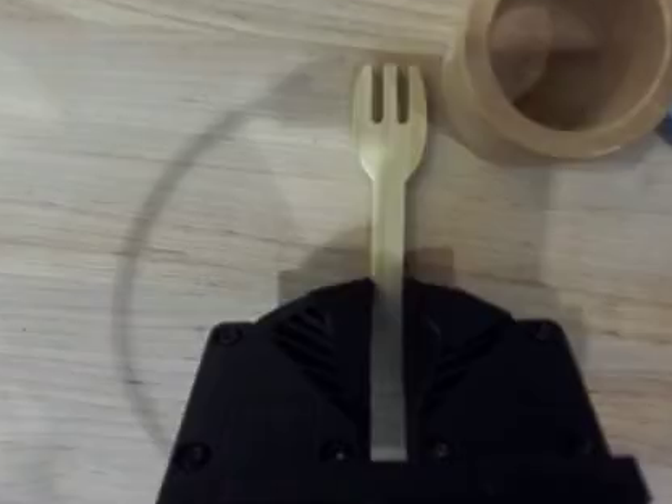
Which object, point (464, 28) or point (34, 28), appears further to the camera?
point (34, 28)

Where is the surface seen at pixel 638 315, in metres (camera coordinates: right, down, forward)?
(0.108, 0.023, 0.203)

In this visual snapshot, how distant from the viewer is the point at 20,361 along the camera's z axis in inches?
8.83

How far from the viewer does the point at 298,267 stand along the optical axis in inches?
8.32

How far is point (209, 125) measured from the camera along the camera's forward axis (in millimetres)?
208

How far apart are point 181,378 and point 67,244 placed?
0.06m

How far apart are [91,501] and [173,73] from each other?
0.524 feet

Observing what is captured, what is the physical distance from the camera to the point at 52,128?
0.699ft

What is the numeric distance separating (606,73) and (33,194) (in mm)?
193

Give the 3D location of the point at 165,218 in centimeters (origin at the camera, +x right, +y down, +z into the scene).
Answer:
(-6.0, -1.2, 21.3)

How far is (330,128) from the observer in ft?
0.67

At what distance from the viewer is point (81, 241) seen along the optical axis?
0.22m

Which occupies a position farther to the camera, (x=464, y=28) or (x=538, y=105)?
(x=538, y=105)

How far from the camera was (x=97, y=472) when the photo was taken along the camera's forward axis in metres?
0.23

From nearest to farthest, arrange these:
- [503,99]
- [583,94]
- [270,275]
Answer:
1. [503,99]
2. [583,94]
3. [270,275]

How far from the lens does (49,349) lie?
0.22m

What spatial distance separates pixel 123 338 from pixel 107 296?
0.053 ft

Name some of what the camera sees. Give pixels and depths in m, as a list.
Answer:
- fork (388,220): 0.193 m
- container (574,52): 0.179 m
